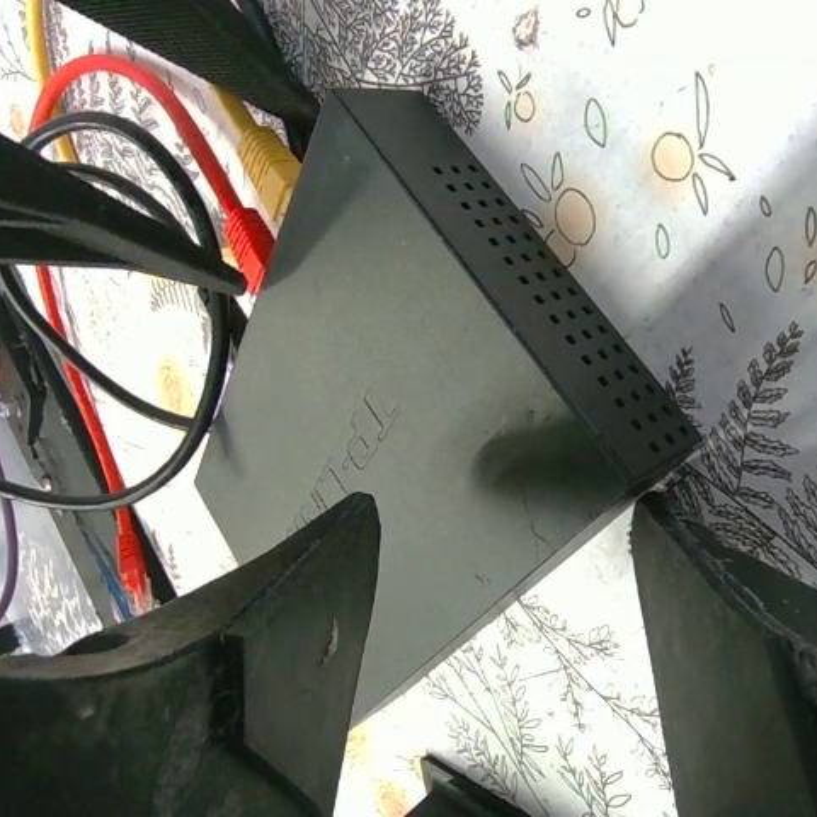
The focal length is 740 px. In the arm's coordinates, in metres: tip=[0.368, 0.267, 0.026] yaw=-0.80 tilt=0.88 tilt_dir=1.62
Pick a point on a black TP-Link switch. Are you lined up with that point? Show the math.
Black TP-Link switch: at (445, 390)
Going straight down, the gripper lands at: (505, 507)
Gap right in the image ≈ -0.013 m
Gap up in the image ≈ 0.022 m
Image right, in the arm's axes = (cos(yaw), sin(yaw)) = (cos(-0.80), sin(-0.80)) = (0.697, -0.717)
Image up, in the arm's axes = (-sin(yaw), cos(yaw)) = (0.717, 0.697)
Move = gap right · image right + gap up · image up = -0.013 · (0.697, -0.717) + 0.022 · (0.717, 0.697) = (0.007, 0.025) m
Target = tip + move = (0.368, 0.267) + (0.007, 0.025) = (0.375, 0.292) m
Length of the move = √(0.007² + 0.025²) = 0.026 m
Lined up (within 0.02 m)? 0.026 ≥ 0.02, so no
